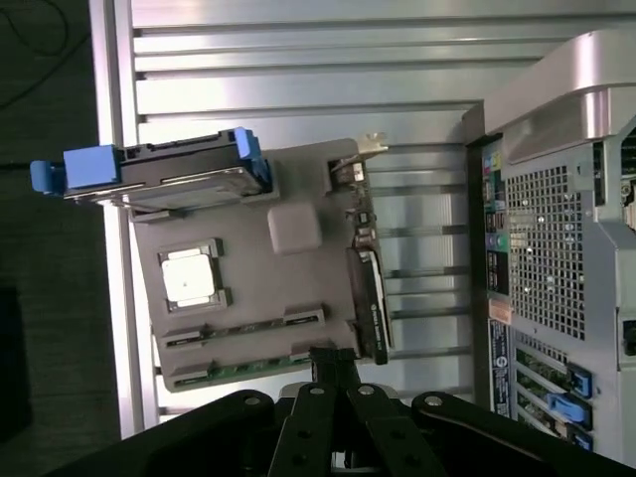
Query: need distance the surface at x=445, y=213 to the surface at x=189, y=438
Use mm. Reply in plain English.
Result: Somewhere around 340 millimeters.
Query: What distance is the surface at x=554, y=24 from the camera at, in mm? Reply in plain English.
Result: It's 373 millimeters away.
Query: How far is the surface at x=322, y=132 from where the picture was taken, in mm? Reply in plain English.
Result: It's about 371 millimeters away.
Query: which one is more distant the surface at x=189, y=438 or the surface at x=514, y=75
Reply in plain English.
Result: The surface at x=514, y=75, it's more distant.
Query: which one is more distant the surface at x=445, y=213 or the surface at x=599, y=218
Reply in plain English.
Result: It would be the surface at x=445, y=213.
Query: What distance separates the surface at x=301, y=156 from the camera, in mm? Reply in plain English.
Result: 363 millimeters.
